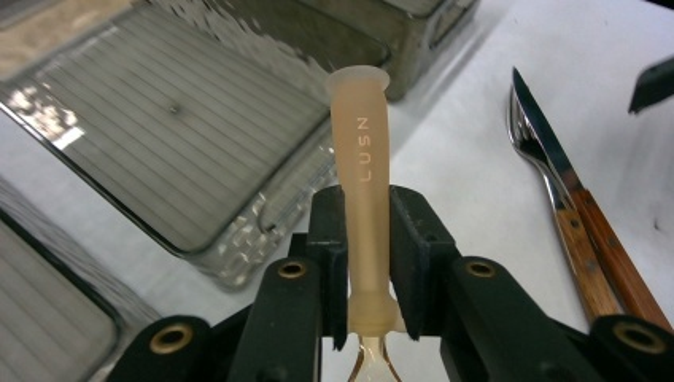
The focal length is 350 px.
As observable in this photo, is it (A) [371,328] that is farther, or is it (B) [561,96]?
(B) [561,96]

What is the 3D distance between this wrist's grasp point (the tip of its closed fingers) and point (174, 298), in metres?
0.144

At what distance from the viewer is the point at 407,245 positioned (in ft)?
0.252

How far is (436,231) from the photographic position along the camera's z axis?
7.5 centimetres

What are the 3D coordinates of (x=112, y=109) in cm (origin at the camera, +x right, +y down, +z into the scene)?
(-16.9, -6.2, 25.8)

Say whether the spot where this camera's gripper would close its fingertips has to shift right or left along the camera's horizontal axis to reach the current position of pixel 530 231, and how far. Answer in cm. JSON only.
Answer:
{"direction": "right", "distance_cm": 11.9}

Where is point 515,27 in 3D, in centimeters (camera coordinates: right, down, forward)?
(17.1, -15.6, 32.7)

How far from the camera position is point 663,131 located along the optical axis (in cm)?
27.5

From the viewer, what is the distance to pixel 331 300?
74 millimetres

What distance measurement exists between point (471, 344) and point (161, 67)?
30.4 cm

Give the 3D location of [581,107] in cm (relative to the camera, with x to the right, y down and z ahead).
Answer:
(20.2, -6.9, 28.3)

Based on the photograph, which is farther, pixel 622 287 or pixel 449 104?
pixel 449 104

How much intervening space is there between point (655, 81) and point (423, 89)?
0.145 meters

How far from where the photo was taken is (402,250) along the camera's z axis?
0.261 feet

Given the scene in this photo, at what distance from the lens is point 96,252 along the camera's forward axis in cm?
20.7

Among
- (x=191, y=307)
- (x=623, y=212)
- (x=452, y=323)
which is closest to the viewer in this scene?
(x=452, y=323)

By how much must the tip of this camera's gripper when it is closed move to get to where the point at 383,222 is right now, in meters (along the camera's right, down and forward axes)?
(0.002, 0.000, -0.026)

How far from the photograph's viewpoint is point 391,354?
0.190m

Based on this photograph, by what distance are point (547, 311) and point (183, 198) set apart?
23.6cm

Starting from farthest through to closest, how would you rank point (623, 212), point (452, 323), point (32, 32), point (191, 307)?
point (32, 32) → point (623, 212) → point (191, 307) → point (452, 323)

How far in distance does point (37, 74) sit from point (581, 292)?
41.7 centimetres

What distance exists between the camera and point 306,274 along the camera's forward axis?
0.067 metres

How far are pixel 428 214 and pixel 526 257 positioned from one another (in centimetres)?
17.3

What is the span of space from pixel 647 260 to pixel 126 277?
0.326m

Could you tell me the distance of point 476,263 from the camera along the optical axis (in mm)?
70

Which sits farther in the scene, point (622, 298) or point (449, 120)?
point (449, 120)

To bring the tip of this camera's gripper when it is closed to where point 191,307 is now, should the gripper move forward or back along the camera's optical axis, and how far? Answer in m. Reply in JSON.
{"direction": "forward", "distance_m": 0.083}
